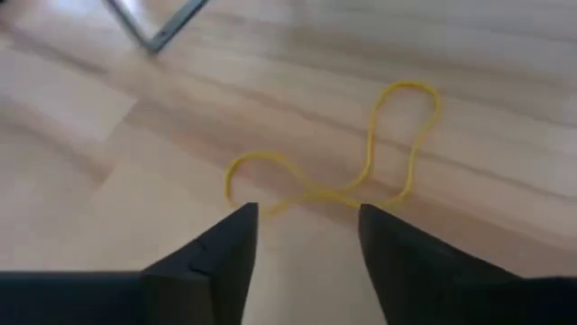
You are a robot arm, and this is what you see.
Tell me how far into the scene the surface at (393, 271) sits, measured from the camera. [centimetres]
8.0 cm
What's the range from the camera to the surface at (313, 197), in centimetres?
14.4 cm
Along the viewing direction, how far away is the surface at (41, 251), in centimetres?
16.4 cm
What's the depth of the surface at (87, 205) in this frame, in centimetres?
17.3 cm
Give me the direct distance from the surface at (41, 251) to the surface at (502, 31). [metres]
0.293 m
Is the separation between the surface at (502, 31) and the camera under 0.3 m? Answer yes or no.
yes
